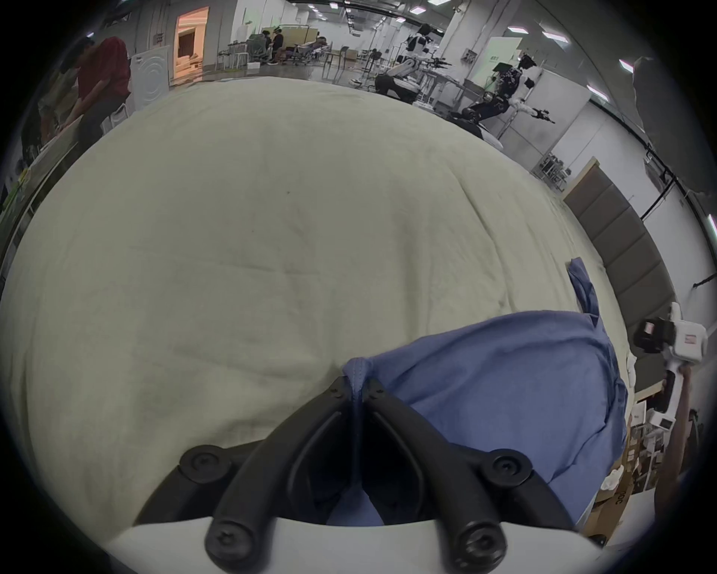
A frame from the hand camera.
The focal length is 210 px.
Query: please estimate depth for the spot at (x=417, y=272)
Result: 0.146 m.
Query: please estimate depth for the spot at (x=462, y=325)
Result: 0.135 m.
Query: please estimate depth for the spot at (x=263, y=323)
Result: 0.101 m.
Query: please estimate depth for the spot at (x=368, y=285)
Result: 0.129 m.
Query: please estimate depth for the spot at (x=407, y=386)
Result: 0.112 m.
Query: please estimate depth for the spot at (x=496, y=382)
Result: 0.128 m.
Query: Depth reading at the spot at (x=403, y=361)?
Result: Looks like 0.112 m.
